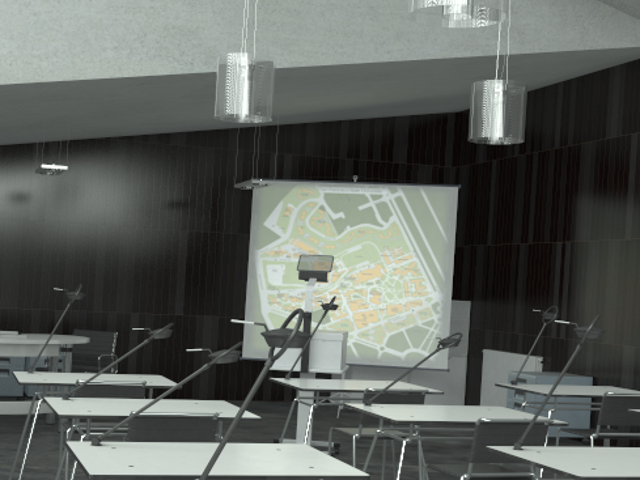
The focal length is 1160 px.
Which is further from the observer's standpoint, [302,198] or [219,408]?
[302,198]

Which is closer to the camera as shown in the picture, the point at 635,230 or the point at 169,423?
the point at 169,423

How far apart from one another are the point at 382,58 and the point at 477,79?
190 cm

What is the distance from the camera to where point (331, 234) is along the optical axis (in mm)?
11413

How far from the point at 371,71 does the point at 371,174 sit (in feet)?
12.7

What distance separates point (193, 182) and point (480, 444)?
7.18 meters

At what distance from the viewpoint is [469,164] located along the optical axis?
12647mm

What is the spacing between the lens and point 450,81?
33.0 ft

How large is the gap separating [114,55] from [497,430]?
3.91 metres

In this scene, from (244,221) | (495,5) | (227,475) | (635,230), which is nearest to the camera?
(227,475)

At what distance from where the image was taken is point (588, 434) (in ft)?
23.8

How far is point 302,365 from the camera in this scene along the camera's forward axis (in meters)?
8.08

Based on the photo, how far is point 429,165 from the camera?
1286 cm

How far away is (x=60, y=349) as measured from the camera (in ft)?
29.3

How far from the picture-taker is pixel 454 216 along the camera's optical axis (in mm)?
11315

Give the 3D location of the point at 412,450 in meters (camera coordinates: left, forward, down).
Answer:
(-0.72, 9.05, 1.65)

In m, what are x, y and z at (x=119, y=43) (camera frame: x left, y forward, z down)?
(1.34, 7.77, -1.31)

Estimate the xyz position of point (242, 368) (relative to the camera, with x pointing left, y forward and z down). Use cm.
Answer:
(81, 1213, 135)

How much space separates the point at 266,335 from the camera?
267cm

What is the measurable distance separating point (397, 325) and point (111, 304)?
2.89 meters

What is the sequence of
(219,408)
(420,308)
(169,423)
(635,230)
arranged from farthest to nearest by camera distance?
1. (420,308)
2. (635,230)
3. (219,408)
4. (169,423)

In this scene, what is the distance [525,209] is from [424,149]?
5.97 ft

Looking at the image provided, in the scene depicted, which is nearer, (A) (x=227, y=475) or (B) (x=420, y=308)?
(A) (x=227, y=475)
